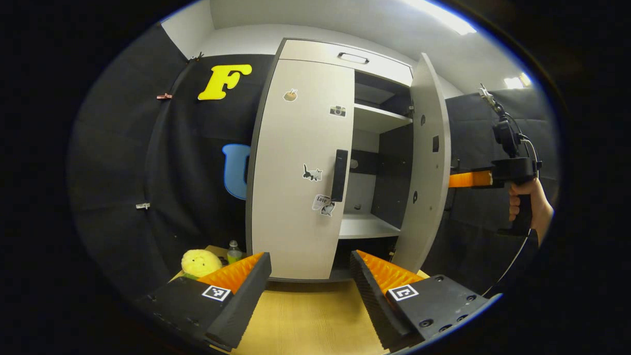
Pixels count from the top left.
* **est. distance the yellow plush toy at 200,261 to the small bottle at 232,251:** 0.149 meters
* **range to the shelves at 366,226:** 0.573 meters
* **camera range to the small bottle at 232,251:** 0.517 meters
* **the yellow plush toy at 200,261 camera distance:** 0.436 meters
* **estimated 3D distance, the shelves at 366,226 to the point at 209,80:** 1.185 meters
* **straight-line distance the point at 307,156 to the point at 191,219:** 0.809 meters
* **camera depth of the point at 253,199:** 0.416 meters
